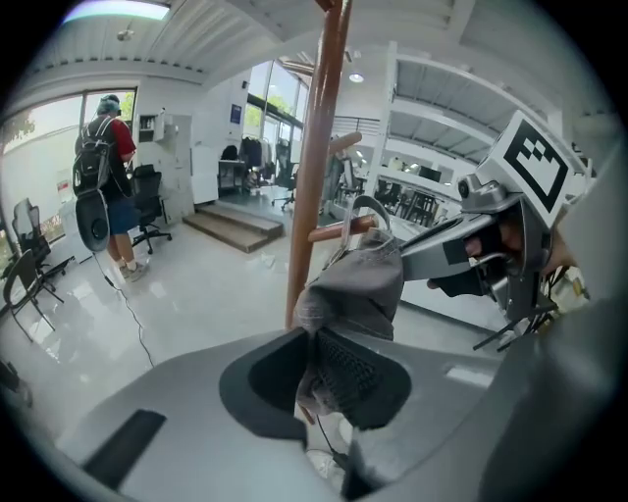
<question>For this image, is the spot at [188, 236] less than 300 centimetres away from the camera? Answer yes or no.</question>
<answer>Yes</answer>
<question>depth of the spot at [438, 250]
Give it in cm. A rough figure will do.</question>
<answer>11 centimetres</answer>
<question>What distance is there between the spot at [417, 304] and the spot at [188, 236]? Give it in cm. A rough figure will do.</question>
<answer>275 centimetres</answer>
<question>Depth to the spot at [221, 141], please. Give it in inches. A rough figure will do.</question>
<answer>91 inches</answer>
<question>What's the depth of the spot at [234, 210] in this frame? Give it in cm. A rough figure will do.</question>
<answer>228 centimetres</answer>
